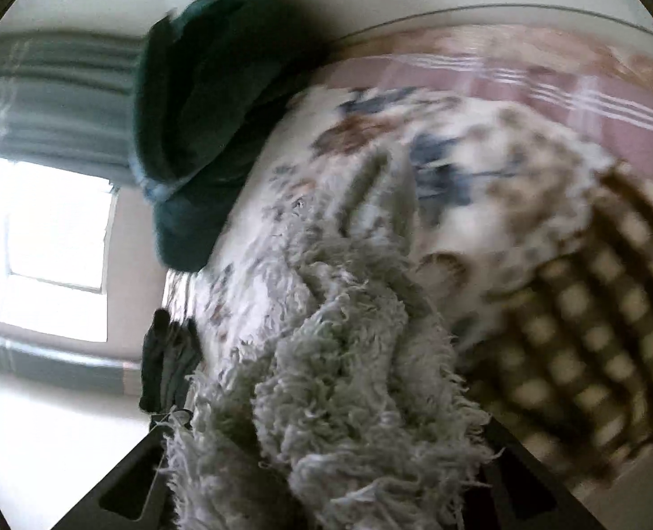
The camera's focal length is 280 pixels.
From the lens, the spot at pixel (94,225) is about 1437 mm away.
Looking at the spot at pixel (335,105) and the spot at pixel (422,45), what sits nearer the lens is the spot at pixel (422,45).
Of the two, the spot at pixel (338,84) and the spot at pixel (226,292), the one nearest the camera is the spot at pixel (338,84).
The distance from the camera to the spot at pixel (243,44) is 361 mm.
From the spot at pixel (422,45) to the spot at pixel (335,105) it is 151 mm.
